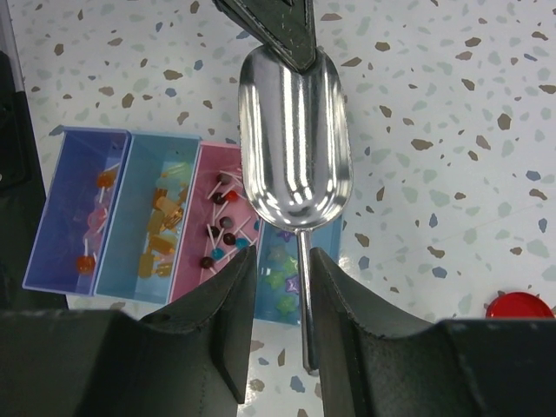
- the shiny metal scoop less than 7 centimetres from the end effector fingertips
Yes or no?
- Yes
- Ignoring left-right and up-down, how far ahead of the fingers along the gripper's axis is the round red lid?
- 7.2 centimetres
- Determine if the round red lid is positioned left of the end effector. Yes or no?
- No
